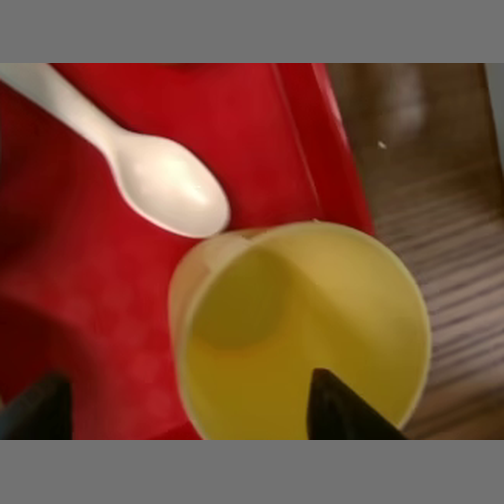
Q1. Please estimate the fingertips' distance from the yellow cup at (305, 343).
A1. 115 mm

